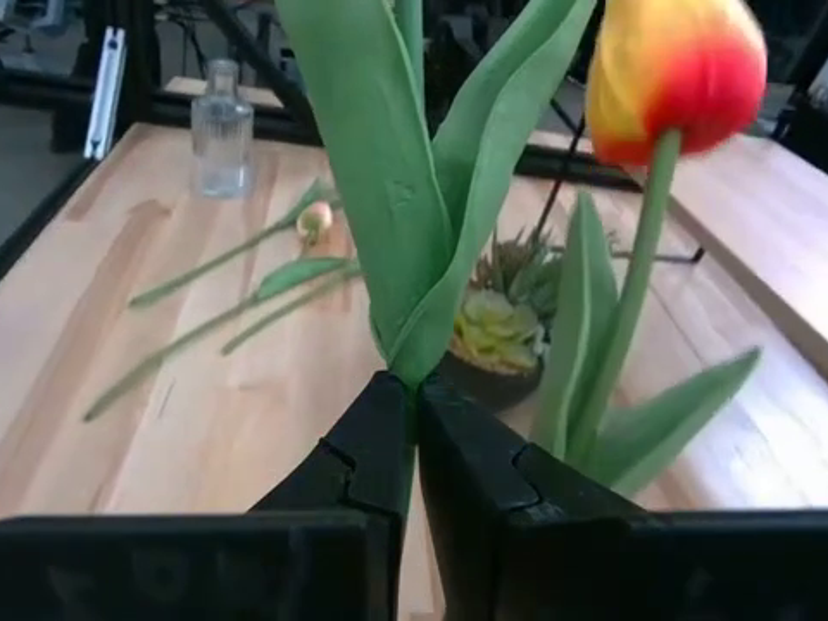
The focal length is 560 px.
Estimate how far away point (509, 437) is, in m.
0.077
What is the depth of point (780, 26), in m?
3.563
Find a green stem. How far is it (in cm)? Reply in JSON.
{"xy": [333, 283], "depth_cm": 49.4}
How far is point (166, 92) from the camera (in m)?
0.724
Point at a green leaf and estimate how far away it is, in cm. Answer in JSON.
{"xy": [342, 33], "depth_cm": 9.8}
